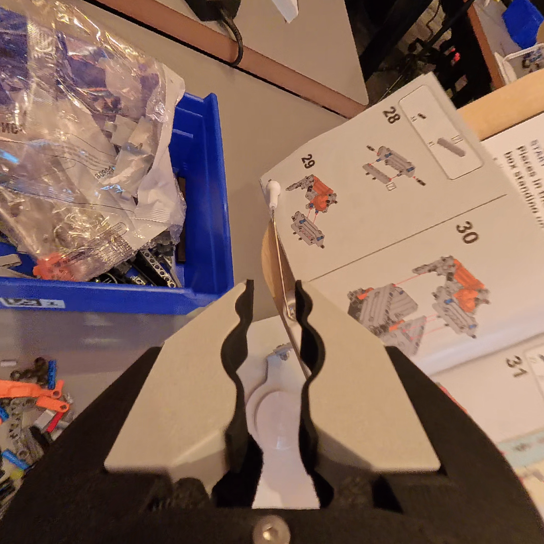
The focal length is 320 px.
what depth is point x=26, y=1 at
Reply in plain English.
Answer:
About 22.9 cm.
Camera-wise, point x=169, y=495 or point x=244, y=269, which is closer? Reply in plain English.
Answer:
Looks like point x=169, y=495.
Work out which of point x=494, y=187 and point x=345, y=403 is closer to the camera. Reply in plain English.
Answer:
Point x=345, y=403 is nearer.
